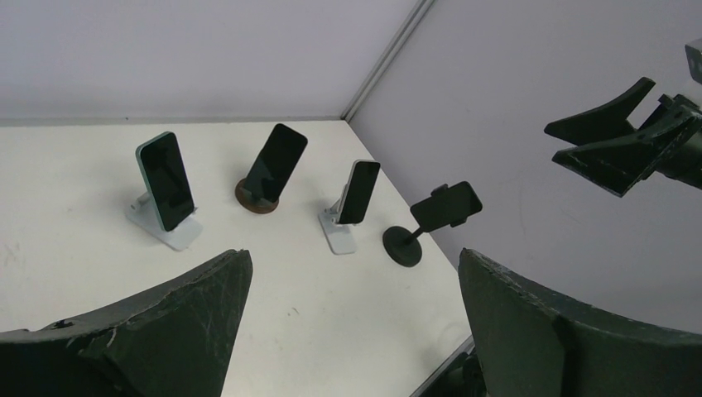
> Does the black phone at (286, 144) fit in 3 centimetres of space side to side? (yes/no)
No.
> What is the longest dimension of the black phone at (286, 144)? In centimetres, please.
About 14.8 centimetres.
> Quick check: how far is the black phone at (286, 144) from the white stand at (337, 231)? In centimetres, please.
About 22.9 centimetres.
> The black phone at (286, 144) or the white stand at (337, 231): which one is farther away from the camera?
The white stand.
